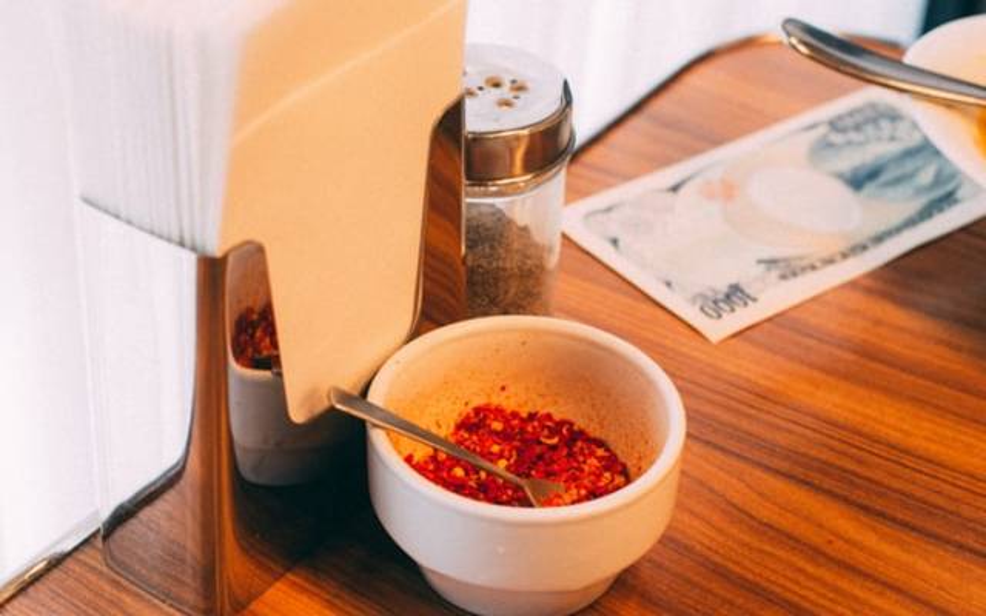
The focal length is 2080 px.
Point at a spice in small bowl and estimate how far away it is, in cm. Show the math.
Position in the image: (524, 458)
Edges: (407, 455), (626, 465)
Span in the image = √((626 - 407)² + (465 - 455)²) = 219 px
Actual span ≈ 7.1 cm
Depth = focal length · actual span / span in the image = 2080 · 7.1 / 219 = 67.4 cm
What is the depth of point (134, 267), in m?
0.598
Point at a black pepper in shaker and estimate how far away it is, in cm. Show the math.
Position in the image: (513, 180)
Edges: (513, 313), (516, 51)
Span in the image = √((516 - 513)² + (313 - 51)²) = 262 px
Actual span ≈ 9.0 cm
Depth = focal length · actual span / span in the image = 2080 · 9.0 / 262 = 71.5 cm
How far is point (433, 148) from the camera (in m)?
0.651
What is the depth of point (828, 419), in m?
0.756
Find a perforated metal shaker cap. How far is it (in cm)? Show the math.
Position in the image: (513, 116)
Edges: (506, 46), (521, 180)
Span in the image = √((521 - 506)² + (180 - 46)²) = 135 px
Actual span ≈ 4.5 cm
Depth = focal length · actual span / span in the image = 2080 · 4.5 / 135 = 69.3 cm
